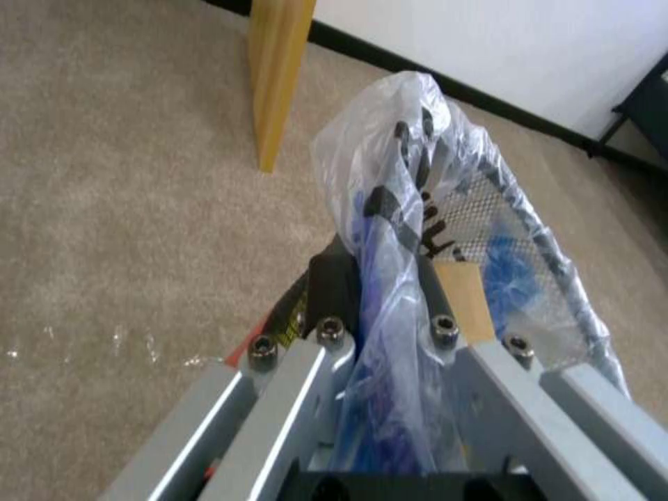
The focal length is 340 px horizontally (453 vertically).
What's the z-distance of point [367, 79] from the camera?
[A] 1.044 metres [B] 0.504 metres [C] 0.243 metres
A
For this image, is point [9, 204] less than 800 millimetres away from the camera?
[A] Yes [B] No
A
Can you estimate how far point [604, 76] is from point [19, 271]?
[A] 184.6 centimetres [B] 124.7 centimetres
A
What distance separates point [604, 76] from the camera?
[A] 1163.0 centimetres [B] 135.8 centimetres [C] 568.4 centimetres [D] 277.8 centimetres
B
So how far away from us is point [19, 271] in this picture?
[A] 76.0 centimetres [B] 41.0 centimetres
B
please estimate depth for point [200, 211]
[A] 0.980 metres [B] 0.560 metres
B
